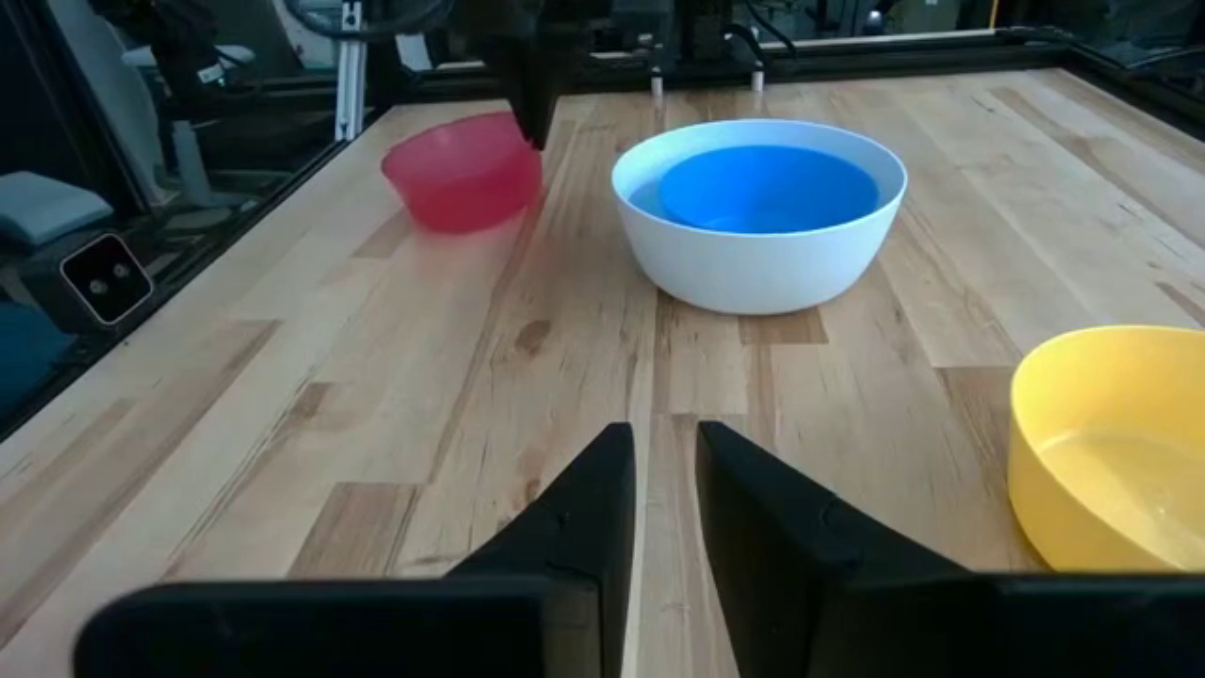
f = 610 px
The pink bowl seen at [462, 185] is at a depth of 16.4 in.
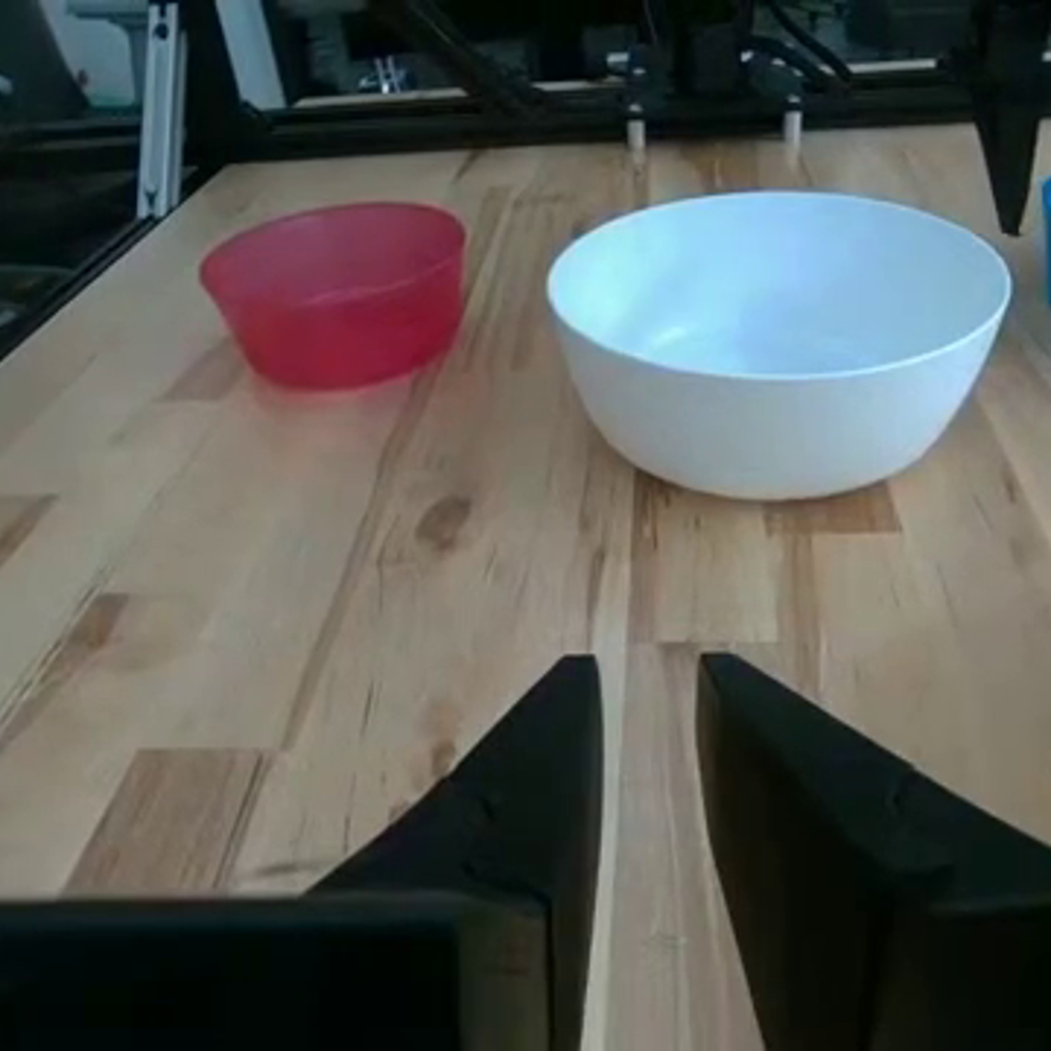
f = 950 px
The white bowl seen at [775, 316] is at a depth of 16.0 in.
